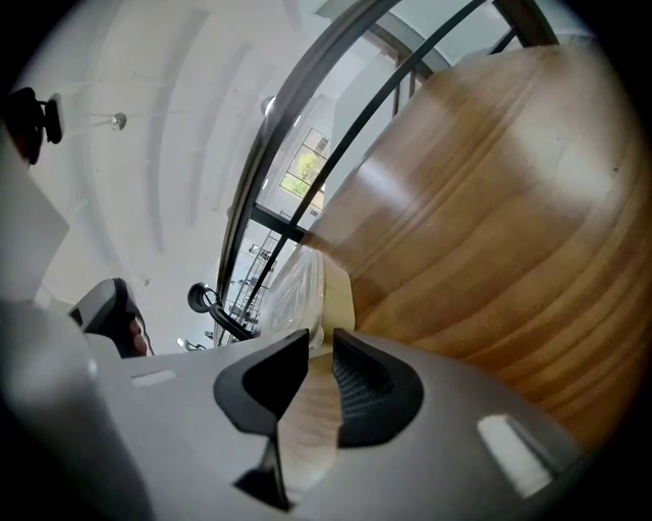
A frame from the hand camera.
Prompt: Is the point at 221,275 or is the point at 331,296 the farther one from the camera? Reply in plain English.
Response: Out of the point at 221,275 and the point at 331,296, the one further from the camera is the point at 221,275.

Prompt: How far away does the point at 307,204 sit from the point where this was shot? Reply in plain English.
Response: The distance between the lens and the point at 307,204 is 52.9 centimeters.

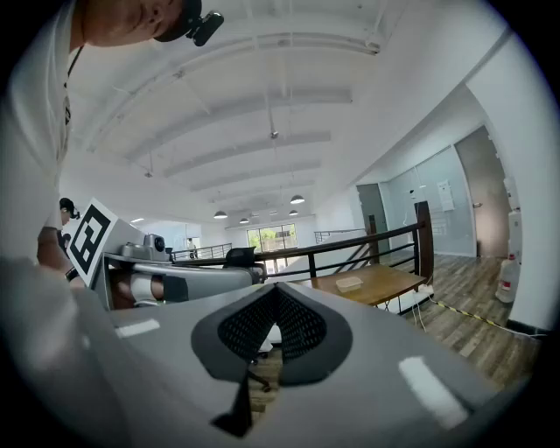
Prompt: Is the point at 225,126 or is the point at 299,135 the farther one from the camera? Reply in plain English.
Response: Out of the point at 225,126 and the point at 299,135, the one further from the camera is the point at 299,135.

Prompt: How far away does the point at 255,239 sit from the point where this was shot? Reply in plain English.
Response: The distance between the lens and the point at 255,239 is 765.9 centimeters.

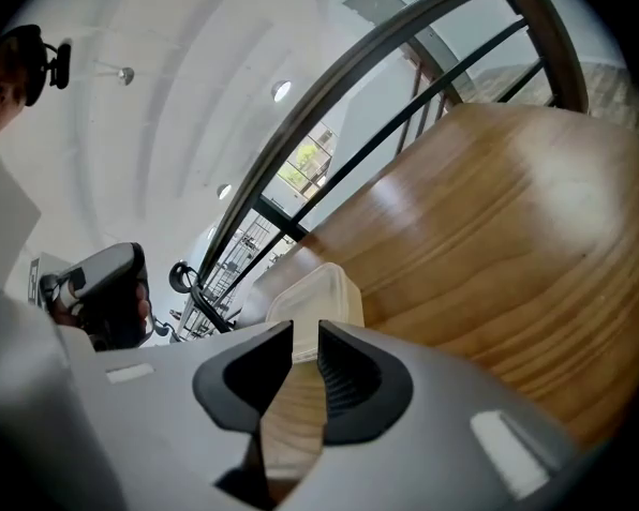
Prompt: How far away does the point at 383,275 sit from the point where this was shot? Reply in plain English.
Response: The distance between the lens and the point at 383,275 is 20.7 centimeters.

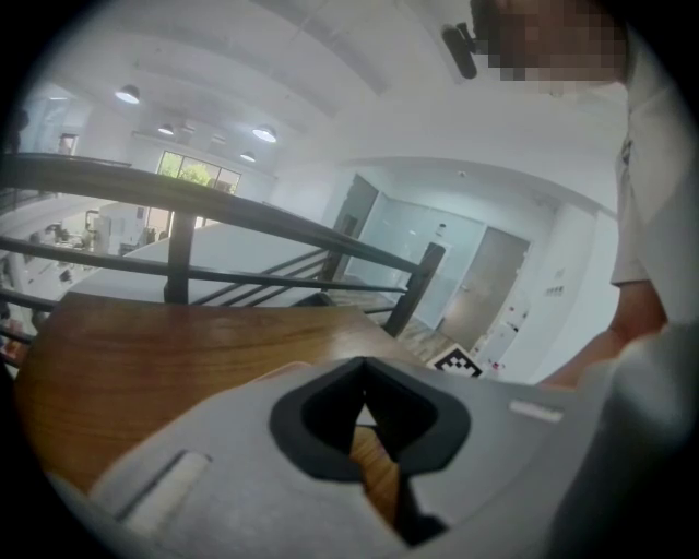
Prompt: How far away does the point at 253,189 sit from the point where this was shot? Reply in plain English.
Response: The distance between the lens and the point at 253,189 is 563.8 centimeters.

